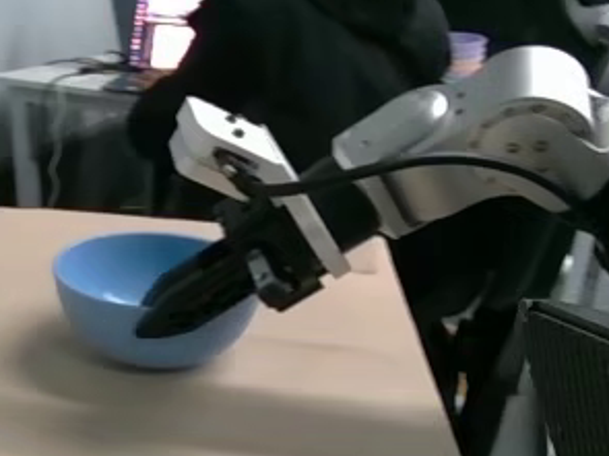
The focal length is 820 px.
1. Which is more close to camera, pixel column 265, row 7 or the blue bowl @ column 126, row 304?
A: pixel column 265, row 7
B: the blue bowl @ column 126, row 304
B: the blue bowl @ column 126, row 304
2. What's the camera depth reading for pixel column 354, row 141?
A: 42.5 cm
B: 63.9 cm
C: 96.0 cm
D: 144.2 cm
A: 42.5 cm
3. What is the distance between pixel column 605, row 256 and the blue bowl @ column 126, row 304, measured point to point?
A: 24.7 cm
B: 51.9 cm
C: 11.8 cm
A: 24.7 cm
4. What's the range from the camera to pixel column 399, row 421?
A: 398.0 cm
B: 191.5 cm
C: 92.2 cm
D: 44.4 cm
D: 44.4 cm
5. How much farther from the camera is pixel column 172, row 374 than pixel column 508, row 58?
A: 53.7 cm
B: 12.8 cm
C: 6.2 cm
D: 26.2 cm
C: 6.2 cm
